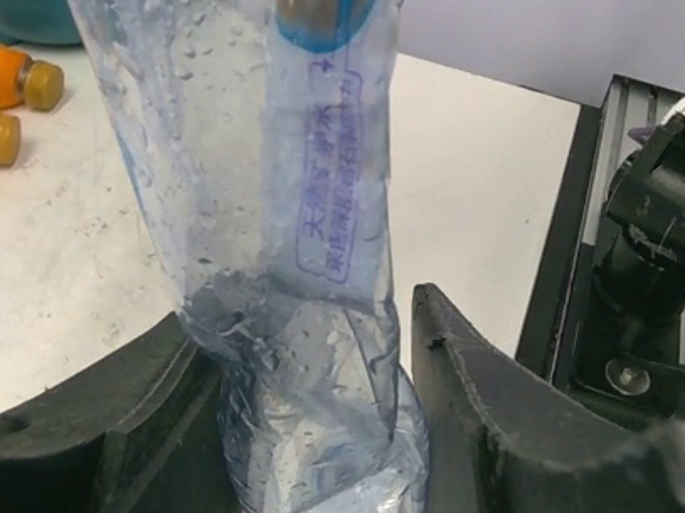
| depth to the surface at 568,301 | 53 cm. |
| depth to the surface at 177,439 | 9 cm. |
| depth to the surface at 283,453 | 12 cm. |
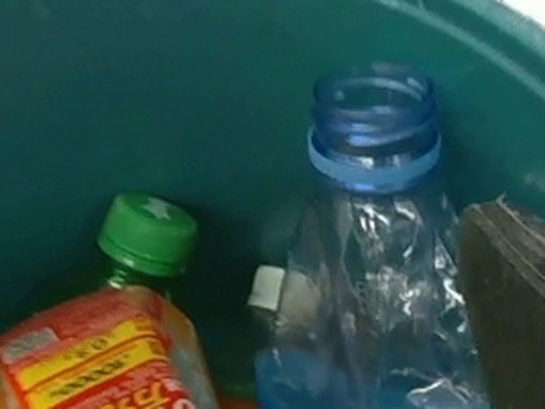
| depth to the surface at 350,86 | 21 cm. |
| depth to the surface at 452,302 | 22 cm. |
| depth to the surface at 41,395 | 20 cm. |
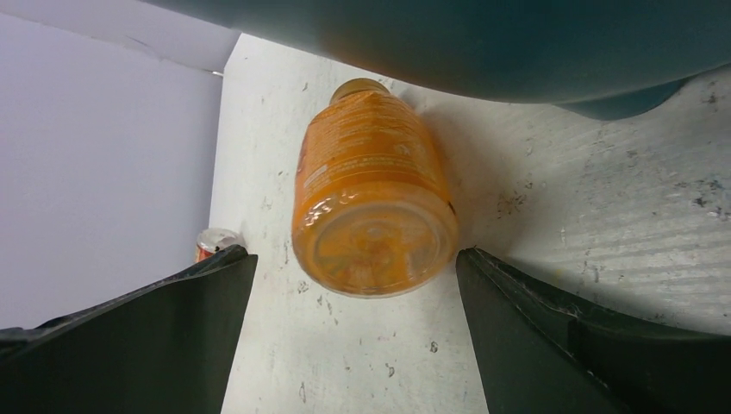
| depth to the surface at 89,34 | 71 cm. |
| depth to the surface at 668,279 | 10 cm. |
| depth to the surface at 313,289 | 29 cm. |
